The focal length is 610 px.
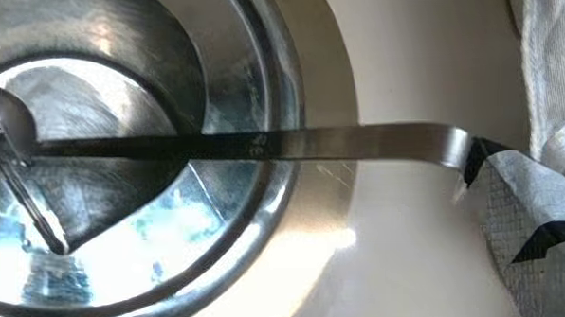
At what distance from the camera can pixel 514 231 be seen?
0.11 meters

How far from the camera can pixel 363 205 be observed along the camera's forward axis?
33.9 centimetres

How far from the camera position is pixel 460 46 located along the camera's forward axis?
38.3cm

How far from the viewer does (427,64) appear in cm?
37.2

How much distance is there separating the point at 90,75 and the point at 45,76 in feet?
0.07

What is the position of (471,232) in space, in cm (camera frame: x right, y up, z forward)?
(10.4, -4.2, 36.2)

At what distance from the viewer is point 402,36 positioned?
14.58 inches

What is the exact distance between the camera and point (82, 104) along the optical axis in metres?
0.30

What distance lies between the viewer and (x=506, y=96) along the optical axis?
15.22 inches

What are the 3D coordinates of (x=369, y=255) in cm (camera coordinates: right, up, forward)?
(4.5, -5.2, 33.5)

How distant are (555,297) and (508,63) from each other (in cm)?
32.1

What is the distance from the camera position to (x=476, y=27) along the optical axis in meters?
0.39

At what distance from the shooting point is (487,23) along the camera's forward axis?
39.4 centimetres

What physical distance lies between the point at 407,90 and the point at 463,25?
59 millimetres

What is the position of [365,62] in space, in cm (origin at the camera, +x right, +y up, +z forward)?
(4.5, 5.3, 35.8)
